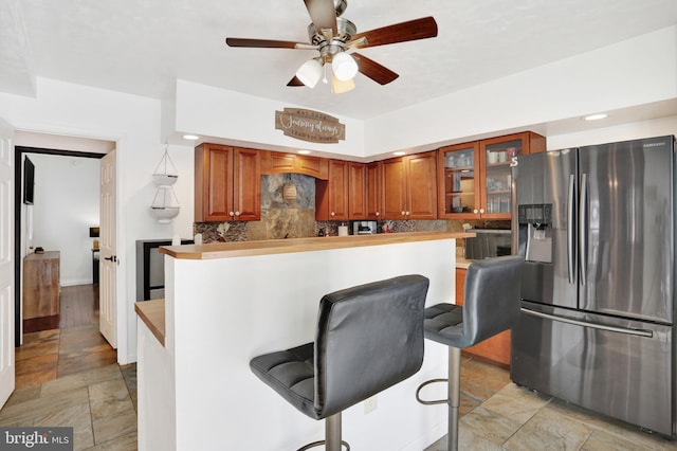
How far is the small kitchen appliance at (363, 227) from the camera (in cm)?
520.7
